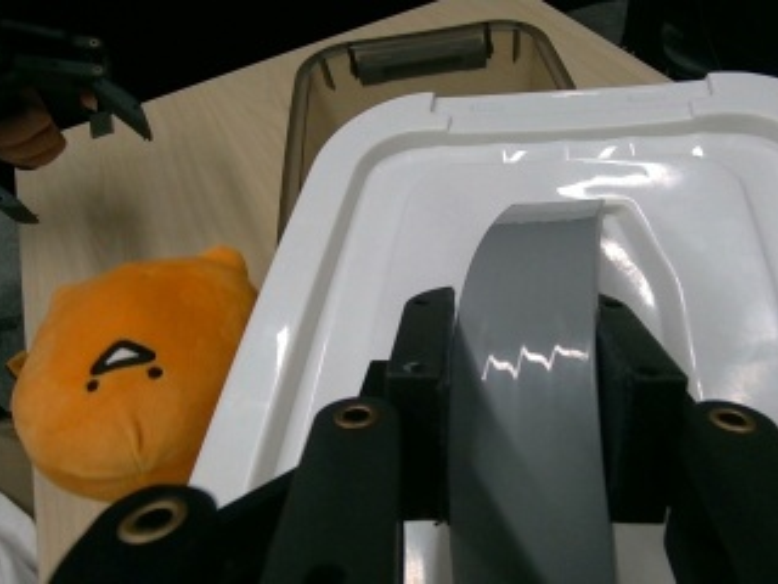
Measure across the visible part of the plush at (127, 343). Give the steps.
Real size: about 12.5 cm
Edge pixels: (73, 489), (159, 259)
Apparent size = sqrt((159 - 73)^2 + (489 - 259)^2) = 246 px
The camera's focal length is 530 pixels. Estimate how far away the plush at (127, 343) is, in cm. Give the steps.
Distance from the camera = focal length * real size / apparent size = 530 * 12.5 / 246 = 26.9 cm
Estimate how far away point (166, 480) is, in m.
0.252
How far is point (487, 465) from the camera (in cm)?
7.7
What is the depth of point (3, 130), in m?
0.357
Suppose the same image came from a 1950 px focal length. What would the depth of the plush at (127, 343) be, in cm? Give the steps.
Distance from the camera = focal length * real size / apparent size = 1950 * 12.5 / 246 = 99.1 cm
